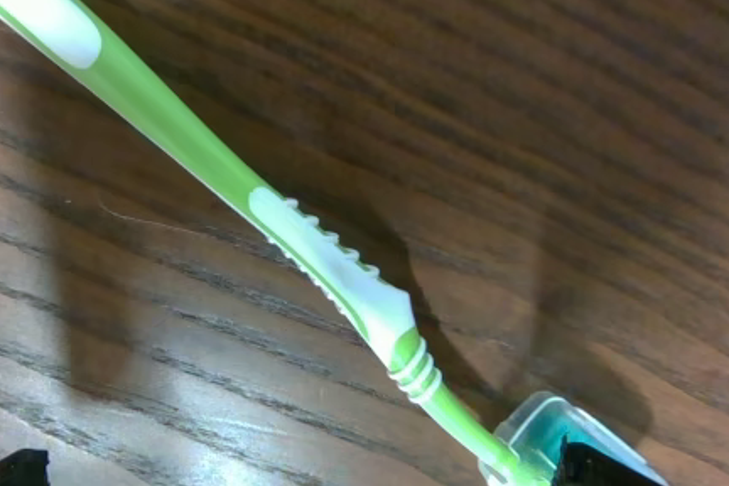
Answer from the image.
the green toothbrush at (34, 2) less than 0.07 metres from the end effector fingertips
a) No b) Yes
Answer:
a
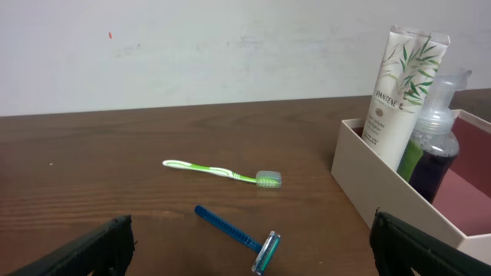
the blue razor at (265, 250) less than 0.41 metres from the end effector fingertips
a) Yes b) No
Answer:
a
